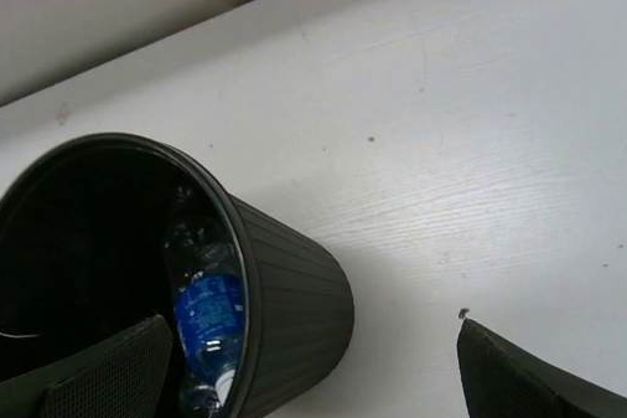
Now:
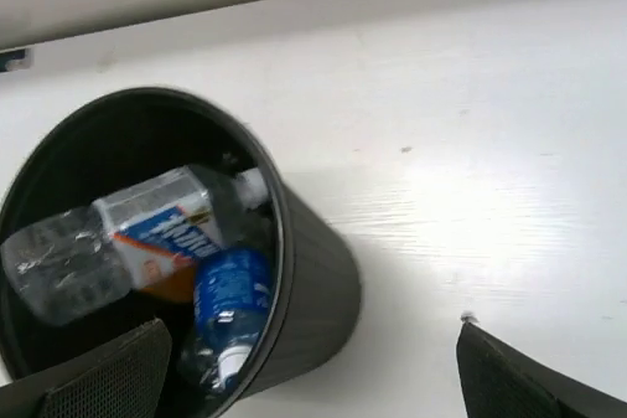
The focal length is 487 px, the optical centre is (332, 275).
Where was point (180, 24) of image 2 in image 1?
[127, 61]
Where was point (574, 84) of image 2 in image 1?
[525, 39]
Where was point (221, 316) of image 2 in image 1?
[208, 345]
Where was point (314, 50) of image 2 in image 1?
[261, 59]
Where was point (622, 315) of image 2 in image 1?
[620, 262]
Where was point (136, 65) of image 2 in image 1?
[93, 110]
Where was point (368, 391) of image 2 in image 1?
[380, 388]
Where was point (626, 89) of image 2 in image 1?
[578, 33]
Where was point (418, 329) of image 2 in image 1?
[417, 316]
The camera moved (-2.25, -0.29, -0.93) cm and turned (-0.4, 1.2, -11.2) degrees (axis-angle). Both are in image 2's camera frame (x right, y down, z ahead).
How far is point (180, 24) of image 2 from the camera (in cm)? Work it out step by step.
Same point in image 1: (127, 61)
Lens distortion: small
With the camera's turn undone = (127, 61) rotated by (0.4, -1.2, 11.2) degrees = (161, 18)
Shift in x = 161 - 180 = -19 px
Pixels from centre = 161 - 332 = -171 px
Depth = (focal length * move right - pixels from centre * move ahead) / shift = (487 * (-2.25) - (-171) * (-0.93)) / (-19) = (-1095.75 - 159.03) / (-19) = -1254.78 / (-19) = 66.0 cm
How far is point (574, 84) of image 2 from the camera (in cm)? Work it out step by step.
Same point in image 1: (525, 39)
Lens distortion: small
With the camera's turn undone = (525, 39) rotated by (0.4, -1.2, 11.2) degrees = (556, 78)
Shift in x = 556 - 574 = -18 px
Pixels from centre = 556 - 332 = 224 px
Depth = (focal length * move right - pixels from centre * move ahead) / shift = (487 * (-2.25) - 224 * (-0.93)) / (-18) = (-1095.75 - (-208.32)) / (-18) = -887.43 / (-18) = 49.3 cm
